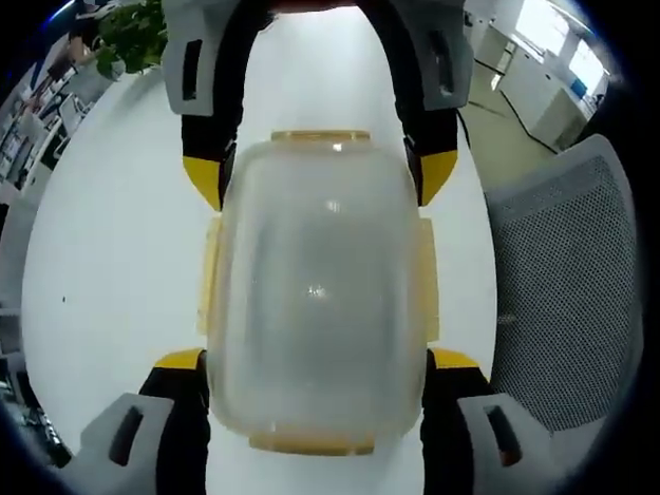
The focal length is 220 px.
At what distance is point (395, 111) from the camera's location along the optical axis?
0.767 ft

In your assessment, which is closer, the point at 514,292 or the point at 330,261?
the point at 330,261

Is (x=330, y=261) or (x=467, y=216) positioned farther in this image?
(x=467, y=216)

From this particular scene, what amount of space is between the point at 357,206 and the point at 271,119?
0.17m

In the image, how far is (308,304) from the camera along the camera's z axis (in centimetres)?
13.8

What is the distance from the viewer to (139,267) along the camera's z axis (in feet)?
0.58

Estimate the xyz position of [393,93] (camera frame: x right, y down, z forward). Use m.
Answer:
(0.088, -0.213, 0.247)

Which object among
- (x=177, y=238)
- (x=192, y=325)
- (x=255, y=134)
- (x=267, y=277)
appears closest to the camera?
(x=267, y=277)

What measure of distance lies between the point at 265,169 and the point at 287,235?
0.183 feet

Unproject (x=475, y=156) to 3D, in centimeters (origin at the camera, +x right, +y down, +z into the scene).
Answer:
(96.4, -59.8, 115.8)

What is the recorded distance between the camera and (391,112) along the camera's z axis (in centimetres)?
23.3

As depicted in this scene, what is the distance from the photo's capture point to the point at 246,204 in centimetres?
15.0

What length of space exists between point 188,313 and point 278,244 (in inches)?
4.38

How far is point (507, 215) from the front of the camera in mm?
188

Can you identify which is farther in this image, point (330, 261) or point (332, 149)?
point (332, 149)

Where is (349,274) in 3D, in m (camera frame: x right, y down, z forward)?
(0.012, 0.018, 0.143)

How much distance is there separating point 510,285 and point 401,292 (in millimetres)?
158

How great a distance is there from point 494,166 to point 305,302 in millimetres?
1637

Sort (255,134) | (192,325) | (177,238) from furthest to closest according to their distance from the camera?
1. (255,134)
2. (177,238)
3. (192,325)

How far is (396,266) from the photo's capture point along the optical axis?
14.5 centimetres

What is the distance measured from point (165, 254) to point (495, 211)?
0.36m

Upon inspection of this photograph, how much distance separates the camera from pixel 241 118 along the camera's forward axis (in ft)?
0.30

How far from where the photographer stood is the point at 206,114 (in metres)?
0.07
